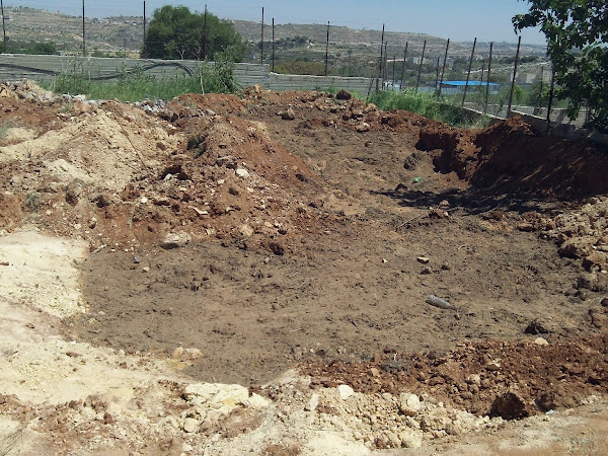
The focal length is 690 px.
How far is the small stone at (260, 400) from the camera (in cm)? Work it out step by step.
Opposite edges: (248, 397), (269, 406)
True size: about 19.2 cm
Size in pixels = sqrt((269 - 248)^2 + (406 - 397)^2) = 23 px
Depth = focal length * true size / size in pixels = 690 * 19.2 / 23 = 576.0 cm
